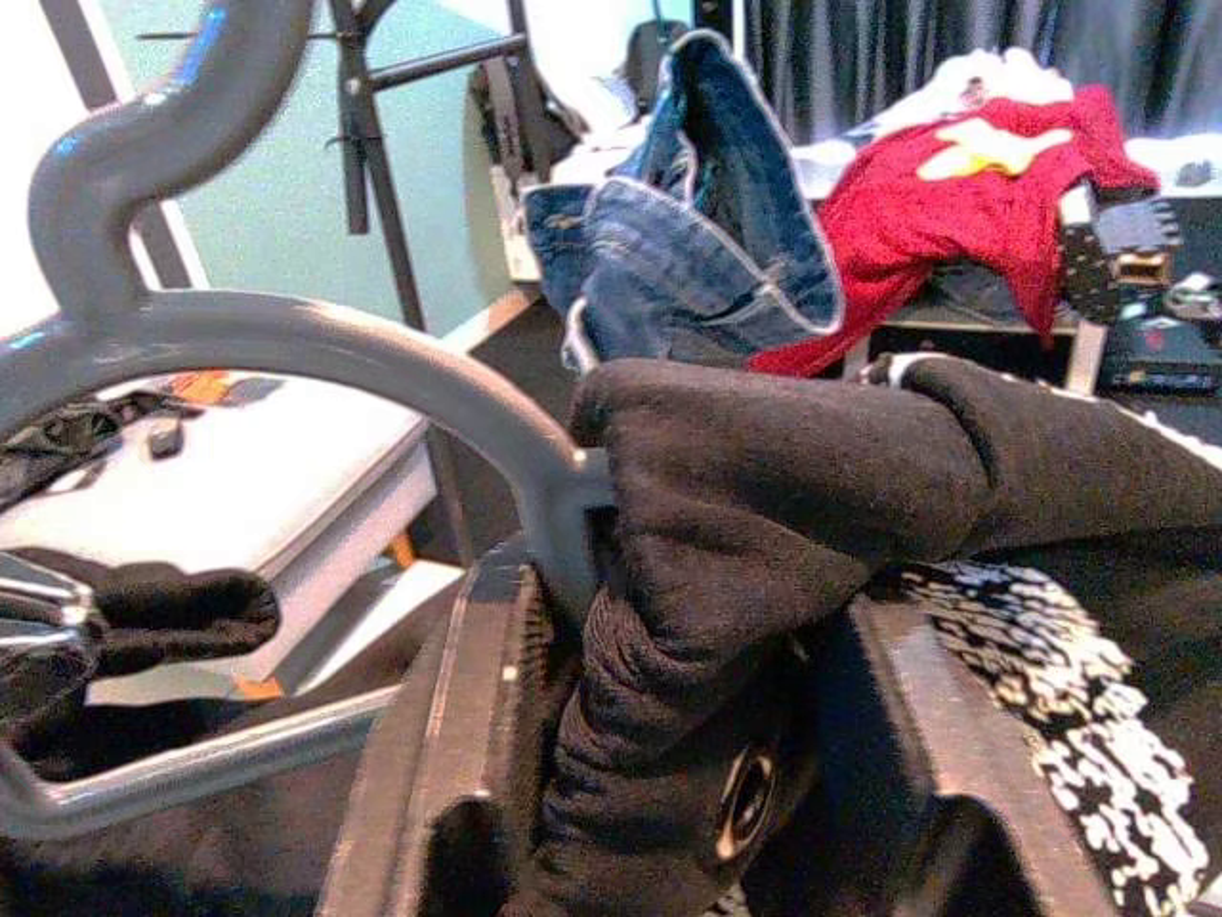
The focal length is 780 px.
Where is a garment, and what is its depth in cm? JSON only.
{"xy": [694, 253], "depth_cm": 43.3}
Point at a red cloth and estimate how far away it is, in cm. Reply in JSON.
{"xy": [986, 220], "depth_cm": 124.6}
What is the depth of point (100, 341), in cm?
7.9
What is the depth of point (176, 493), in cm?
96.2
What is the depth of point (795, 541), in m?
0.079
